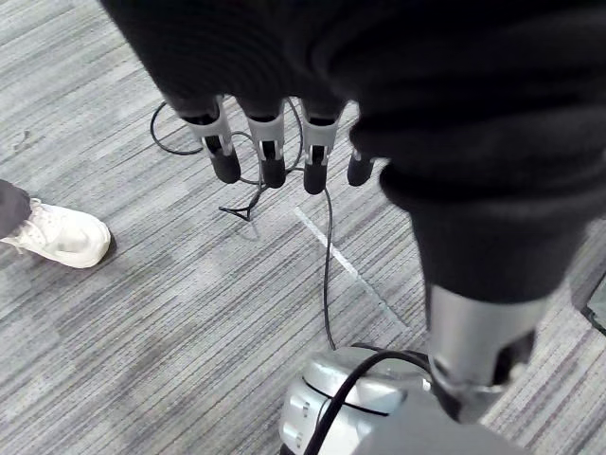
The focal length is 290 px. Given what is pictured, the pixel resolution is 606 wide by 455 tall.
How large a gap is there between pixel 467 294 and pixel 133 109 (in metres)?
0.785

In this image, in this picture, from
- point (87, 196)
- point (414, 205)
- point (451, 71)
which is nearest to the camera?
point (451, 71)

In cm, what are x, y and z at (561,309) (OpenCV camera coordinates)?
(44.5, 13.3, 50.6)

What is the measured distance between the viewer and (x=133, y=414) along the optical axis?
0.459 meters

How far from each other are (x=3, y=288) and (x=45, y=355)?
0.162 metres

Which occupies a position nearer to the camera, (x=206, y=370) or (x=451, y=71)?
(x=451, y=71)

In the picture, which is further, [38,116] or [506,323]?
[38,116]

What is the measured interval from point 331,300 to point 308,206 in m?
0.191

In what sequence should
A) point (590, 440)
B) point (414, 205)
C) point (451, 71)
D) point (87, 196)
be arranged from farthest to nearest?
point (87, 196) → point (590, 440) → point (414, 205) → point (451, 71)

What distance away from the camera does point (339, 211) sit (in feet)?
1.886

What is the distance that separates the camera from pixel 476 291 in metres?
0.092

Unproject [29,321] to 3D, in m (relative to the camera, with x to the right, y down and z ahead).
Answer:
(-0.494, 0.154, 0.501)

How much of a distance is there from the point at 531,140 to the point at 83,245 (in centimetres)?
65.9

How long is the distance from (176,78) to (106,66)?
0.858m

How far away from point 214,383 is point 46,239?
39.3 cm

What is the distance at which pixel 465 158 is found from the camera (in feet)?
0.226

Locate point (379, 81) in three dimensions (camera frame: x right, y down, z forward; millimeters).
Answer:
(17, -37, 71)

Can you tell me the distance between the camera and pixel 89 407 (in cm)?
46.1

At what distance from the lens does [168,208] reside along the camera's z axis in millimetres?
582

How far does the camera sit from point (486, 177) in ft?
0.229

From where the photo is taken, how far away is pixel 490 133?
64mm

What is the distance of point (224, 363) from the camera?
0.486 metres
